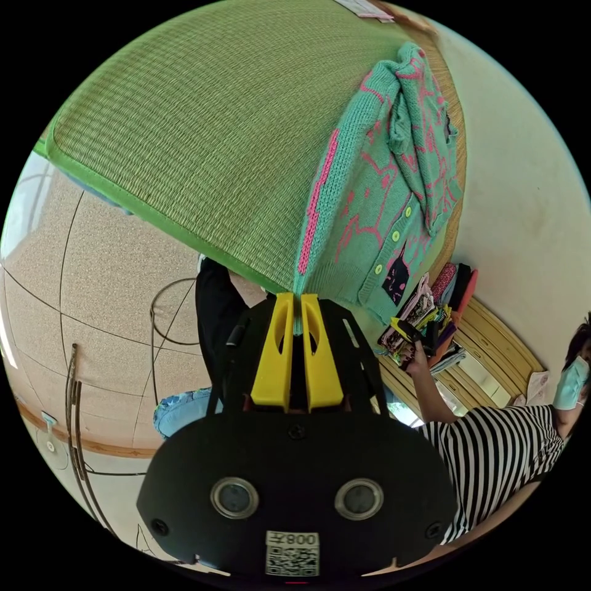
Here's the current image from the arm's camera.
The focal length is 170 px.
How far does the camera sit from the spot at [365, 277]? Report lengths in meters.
approx. 0.381 m
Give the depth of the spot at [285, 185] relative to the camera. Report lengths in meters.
approx. 0.190 m
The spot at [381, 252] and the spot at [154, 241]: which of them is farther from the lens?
the spot at [154, 241]
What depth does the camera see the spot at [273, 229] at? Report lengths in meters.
approx. 0.213 m
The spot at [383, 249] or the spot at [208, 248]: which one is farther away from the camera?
the spot at [383, 249]
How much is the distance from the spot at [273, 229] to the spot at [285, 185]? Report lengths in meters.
approx. 0.059 m
